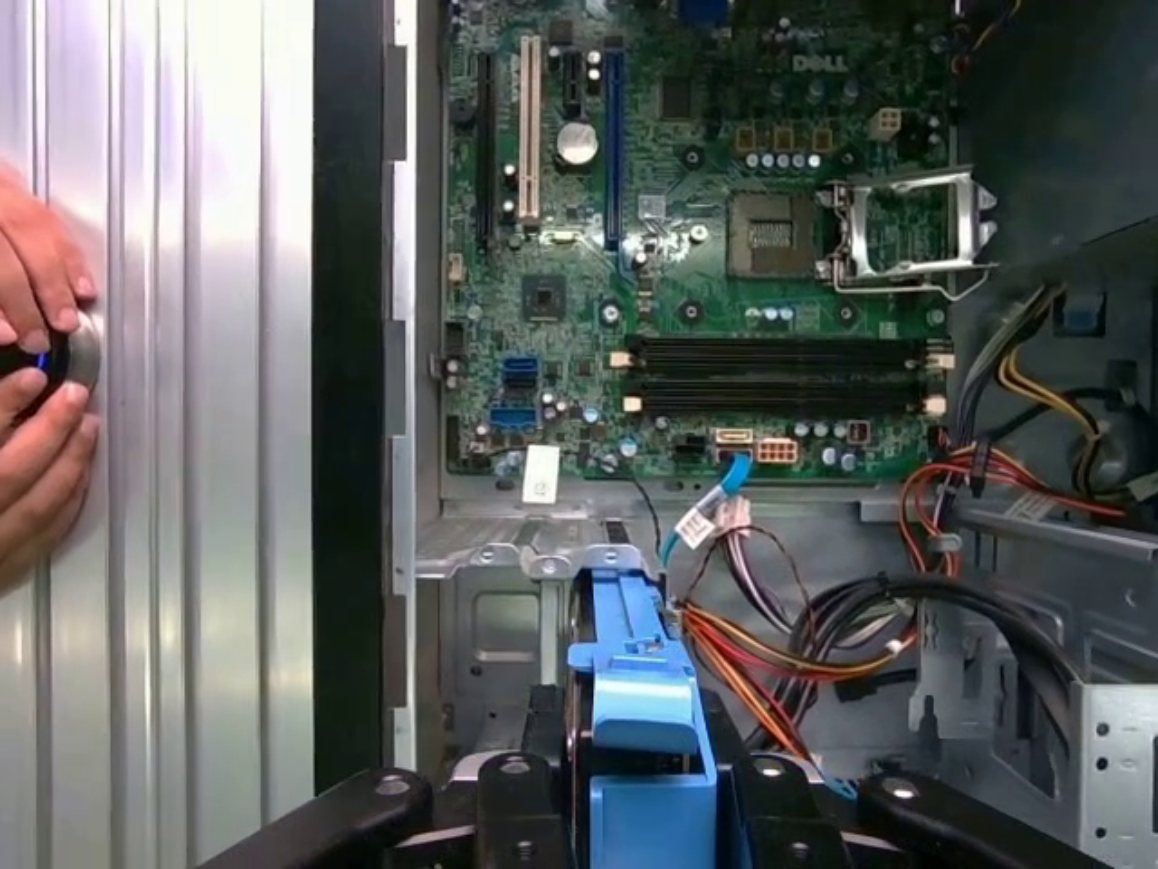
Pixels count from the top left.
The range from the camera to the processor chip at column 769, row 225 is 34.3 cm.
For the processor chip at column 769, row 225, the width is 3.9 cm.
